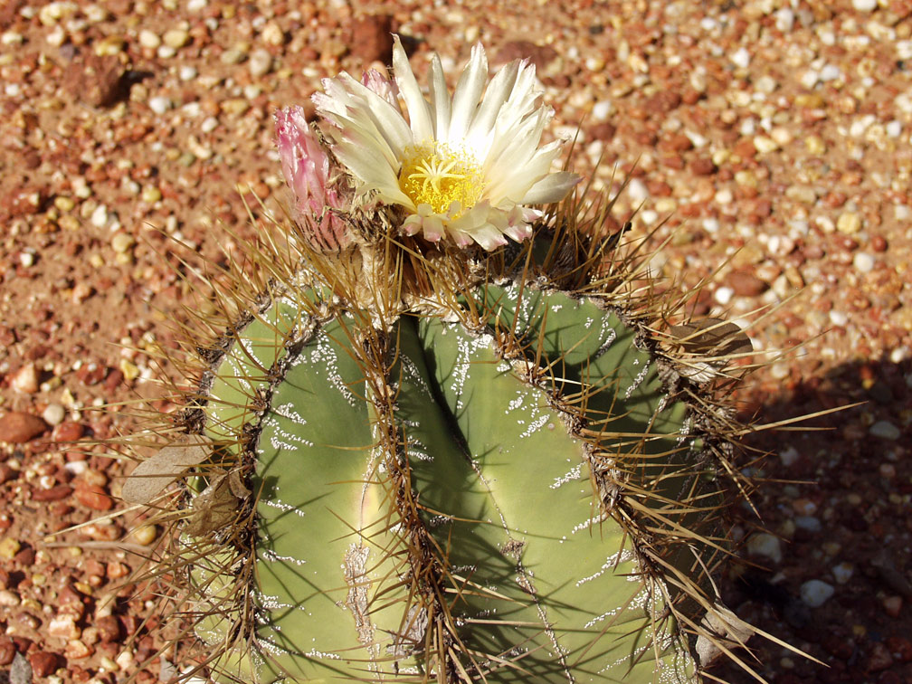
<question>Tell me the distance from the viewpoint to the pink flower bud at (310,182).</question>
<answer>0.343m</answer>
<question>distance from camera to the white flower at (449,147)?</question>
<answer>0.363m</answer>
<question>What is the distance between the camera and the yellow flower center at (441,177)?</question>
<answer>0.348m</answer>
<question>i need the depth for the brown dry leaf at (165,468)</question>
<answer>0.364m</answer>
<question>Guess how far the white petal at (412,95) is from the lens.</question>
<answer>0.358m</answer>
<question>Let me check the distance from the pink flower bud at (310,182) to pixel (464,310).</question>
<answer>0.052m</answer>
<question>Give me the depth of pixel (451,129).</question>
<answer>0.365m</answer>
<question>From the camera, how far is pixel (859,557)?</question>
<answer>0.517m</answer>
